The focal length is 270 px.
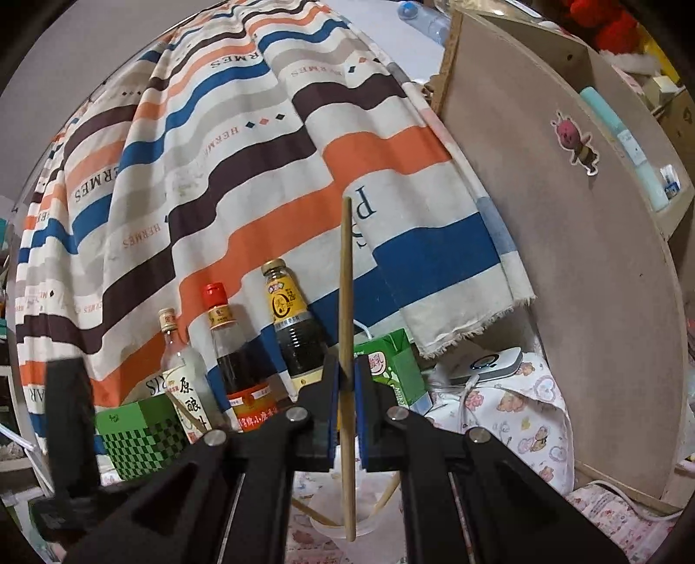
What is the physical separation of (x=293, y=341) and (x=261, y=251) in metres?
0.13

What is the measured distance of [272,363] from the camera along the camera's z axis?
35.7 cm

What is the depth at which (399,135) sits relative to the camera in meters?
0.29

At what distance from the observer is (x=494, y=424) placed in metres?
0.24

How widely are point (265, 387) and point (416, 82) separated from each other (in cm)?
47.1

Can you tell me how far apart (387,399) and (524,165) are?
0.758 feet

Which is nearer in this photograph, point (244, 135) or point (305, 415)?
point (305, 415)

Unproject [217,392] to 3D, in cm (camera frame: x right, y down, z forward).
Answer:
(-19.1, 14.9, 34.6)

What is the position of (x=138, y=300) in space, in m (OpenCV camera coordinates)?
(-0.373, 0.014, 0.373)

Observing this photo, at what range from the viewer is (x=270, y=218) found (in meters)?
0.35

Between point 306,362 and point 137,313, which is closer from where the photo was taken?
point 306,362

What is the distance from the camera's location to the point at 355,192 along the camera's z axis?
0.26m

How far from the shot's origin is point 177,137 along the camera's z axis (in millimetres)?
395

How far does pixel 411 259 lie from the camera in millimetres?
244

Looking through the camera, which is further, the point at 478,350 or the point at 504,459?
the point at 478,350

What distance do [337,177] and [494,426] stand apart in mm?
336

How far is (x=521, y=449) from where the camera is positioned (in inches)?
9.49

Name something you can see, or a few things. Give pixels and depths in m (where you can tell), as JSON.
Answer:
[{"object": "wooden board", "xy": [564, 261], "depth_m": 0.177}, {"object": "clear plastic cup", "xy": [369, 527]}, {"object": "striped cloth", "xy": [216, 173], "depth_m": 0.356}]
